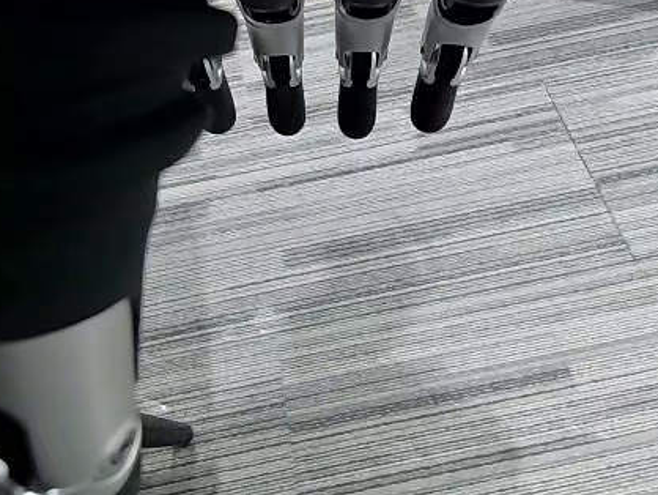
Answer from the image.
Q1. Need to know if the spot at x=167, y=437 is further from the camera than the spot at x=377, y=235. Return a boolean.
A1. False

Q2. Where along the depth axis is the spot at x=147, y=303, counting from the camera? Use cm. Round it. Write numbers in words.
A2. Sixty-five centimetres

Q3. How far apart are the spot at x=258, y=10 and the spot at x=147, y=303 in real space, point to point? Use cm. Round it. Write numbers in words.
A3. Fifty-nine centimetres

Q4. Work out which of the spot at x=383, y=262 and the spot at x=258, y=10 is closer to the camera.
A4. The spot at x=258, y=10

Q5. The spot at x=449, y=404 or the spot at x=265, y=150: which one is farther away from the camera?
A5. The spot at x=265, y=150

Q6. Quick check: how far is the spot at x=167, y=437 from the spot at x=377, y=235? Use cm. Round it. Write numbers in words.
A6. Thirty-four centimetres

